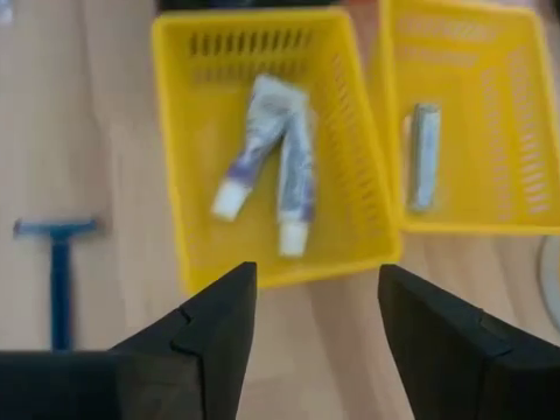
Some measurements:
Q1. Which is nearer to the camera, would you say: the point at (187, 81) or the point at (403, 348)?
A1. point at (403, 348)

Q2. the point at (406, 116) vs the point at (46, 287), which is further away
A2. point at (406, 116)

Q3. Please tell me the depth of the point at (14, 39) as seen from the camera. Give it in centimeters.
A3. 25

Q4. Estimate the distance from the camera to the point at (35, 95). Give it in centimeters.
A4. 24

